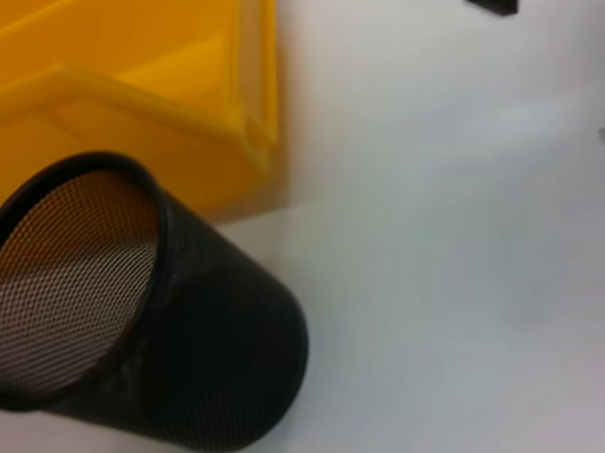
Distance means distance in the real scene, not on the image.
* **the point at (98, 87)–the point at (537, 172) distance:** 0.168 metres
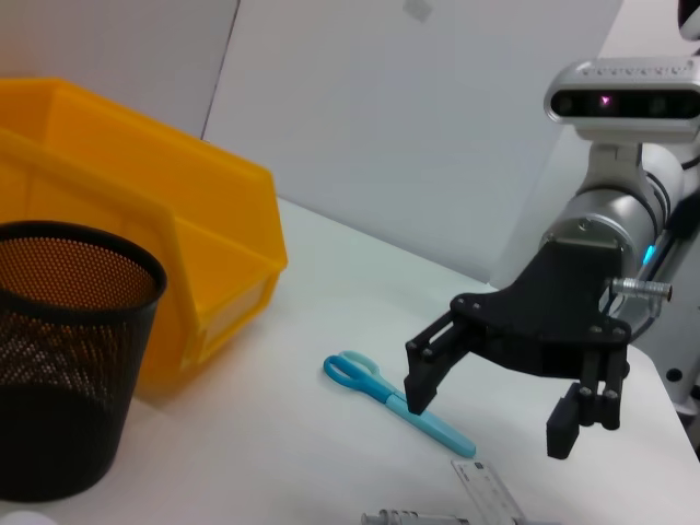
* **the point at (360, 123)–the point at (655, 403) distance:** 0.442 metres
